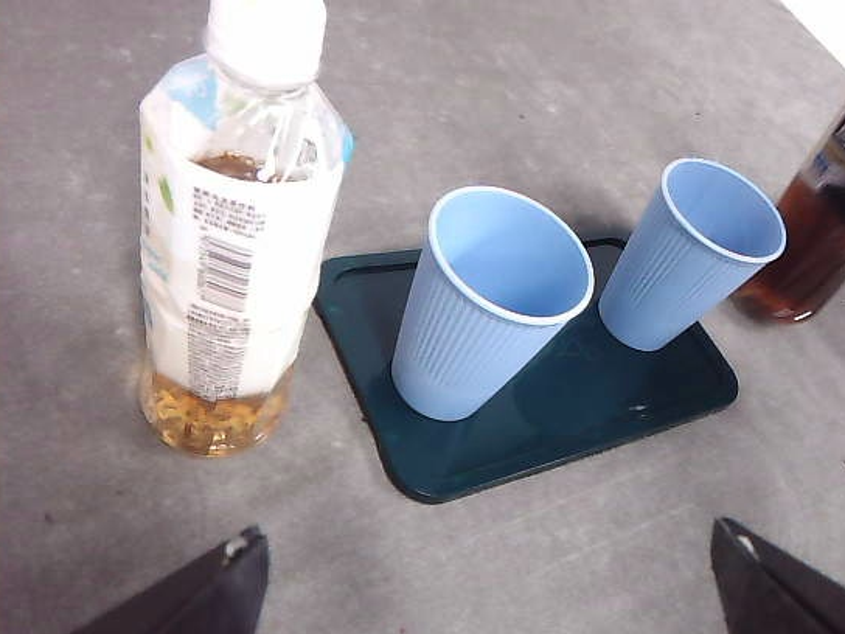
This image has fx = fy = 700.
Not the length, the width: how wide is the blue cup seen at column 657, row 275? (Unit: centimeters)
7.2 cm.

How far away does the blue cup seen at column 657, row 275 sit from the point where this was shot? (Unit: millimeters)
422 mm.

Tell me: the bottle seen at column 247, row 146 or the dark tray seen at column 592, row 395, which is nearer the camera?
The bottle.

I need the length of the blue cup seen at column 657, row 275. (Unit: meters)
0.122 m.

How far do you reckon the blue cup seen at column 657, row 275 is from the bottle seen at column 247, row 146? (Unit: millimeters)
275 mm.

